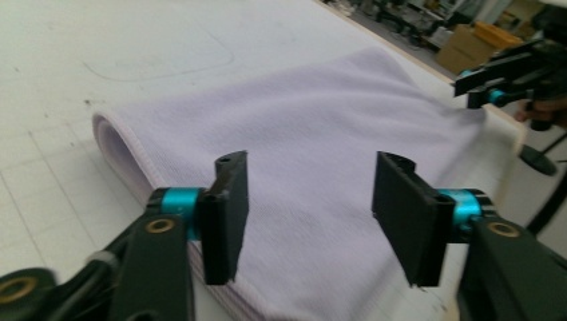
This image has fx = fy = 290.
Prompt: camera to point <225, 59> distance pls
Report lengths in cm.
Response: Somewhere near 31.1 cm.

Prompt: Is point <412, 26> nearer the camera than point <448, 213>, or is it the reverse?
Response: The closer one is point <448, 213>.

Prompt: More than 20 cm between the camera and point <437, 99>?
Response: yes

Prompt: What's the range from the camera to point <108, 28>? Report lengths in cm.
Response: Approximately 28.3 cm.

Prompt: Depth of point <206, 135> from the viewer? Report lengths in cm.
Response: 20.0 cm or so.

